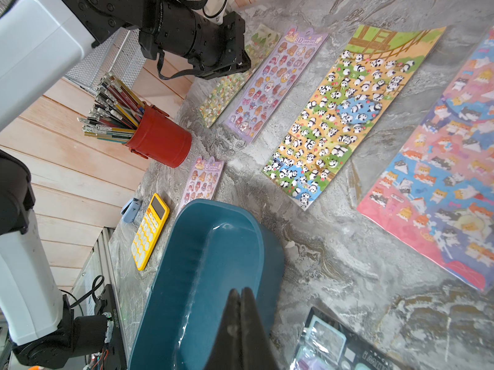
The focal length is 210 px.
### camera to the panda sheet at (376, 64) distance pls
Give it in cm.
24.8 cm

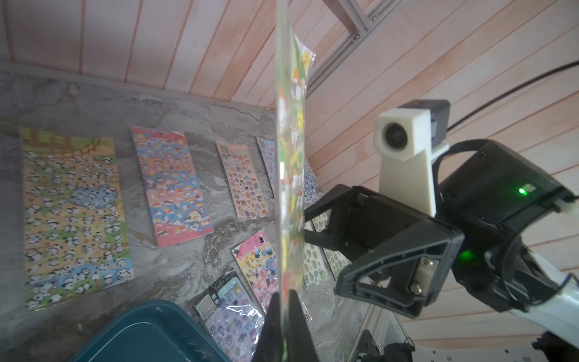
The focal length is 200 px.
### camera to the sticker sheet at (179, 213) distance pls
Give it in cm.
36.5 cm

